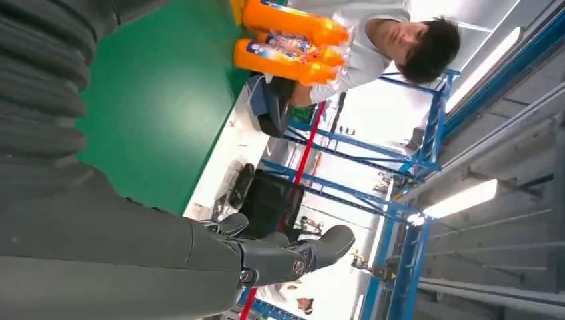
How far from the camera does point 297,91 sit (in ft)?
3.956

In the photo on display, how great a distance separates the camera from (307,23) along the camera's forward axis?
2.380 feet

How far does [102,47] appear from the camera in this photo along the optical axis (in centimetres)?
38.7

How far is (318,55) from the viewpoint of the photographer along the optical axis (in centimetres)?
82.0
